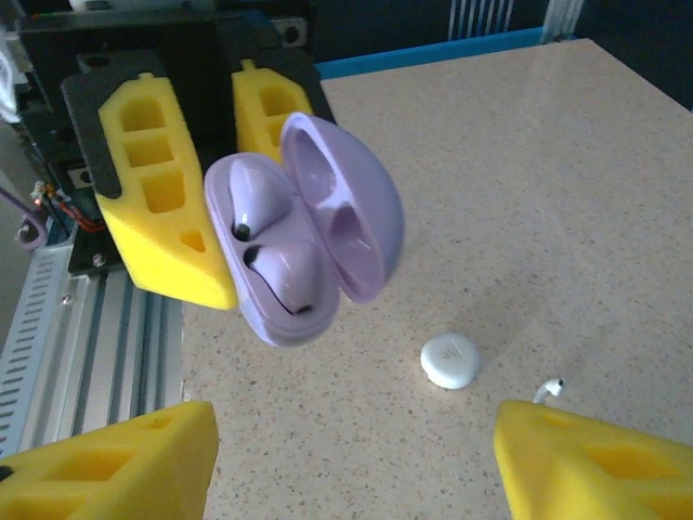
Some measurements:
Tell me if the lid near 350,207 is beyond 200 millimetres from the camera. No.
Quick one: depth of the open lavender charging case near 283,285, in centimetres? 9.0 centimetres.
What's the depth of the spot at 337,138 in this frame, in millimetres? 94 millimetres.
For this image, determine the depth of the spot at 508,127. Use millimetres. 590 millimetres.
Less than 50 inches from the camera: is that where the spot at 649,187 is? Yes.
